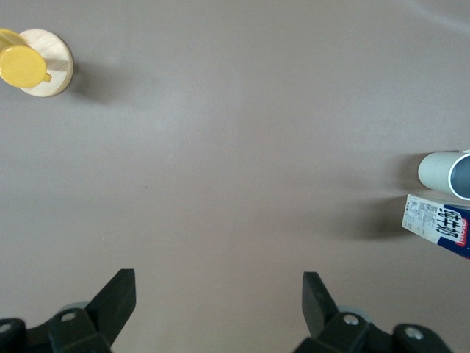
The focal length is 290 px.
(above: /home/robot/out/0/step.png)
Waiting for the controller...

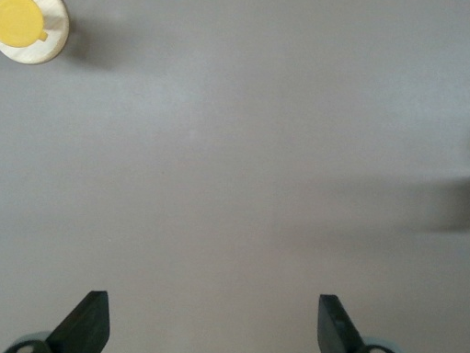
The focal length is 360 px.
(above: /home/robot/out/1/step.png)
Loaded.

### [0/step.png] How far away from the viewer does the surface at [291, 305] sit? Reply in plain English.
The surface at [291, 305] sits about 25 inches away.

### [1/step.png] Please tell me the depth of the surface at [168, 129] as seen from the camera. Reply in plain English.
It's roughly 23 inches from the lens.

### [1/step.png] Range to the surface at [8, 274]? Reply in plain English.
I'd say 25 inches.

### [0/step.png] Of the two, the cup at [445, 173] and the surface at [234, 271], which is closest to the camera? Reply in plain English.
It looks like the cup at [445, 173] is nearer.

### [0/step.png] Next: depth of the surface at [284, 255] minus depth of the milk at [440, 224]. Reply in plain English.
Depth difference is 5 inches.

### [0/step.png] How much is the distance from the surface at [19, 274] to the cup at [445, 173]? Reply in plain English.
Roughly 35 inches in a straight line.

